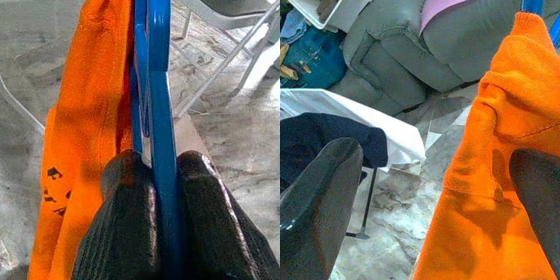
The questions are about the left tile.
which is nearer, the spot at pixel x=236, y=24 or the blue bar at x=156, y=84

Should be the blue bar at x=156, y=84.

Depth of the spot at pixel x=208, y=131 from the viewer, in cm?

That's 118.2 centimetres.

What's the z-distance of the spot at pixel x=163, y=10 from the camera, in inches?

That's 3.4 inches.

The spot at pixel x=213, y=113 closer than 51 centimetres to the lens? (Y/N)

N

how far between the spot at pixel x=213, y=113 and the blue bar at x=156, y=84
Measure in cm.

Somewhere around 119.6 centimetres.

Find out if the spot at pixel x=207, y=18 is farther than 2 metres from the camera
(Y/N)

N

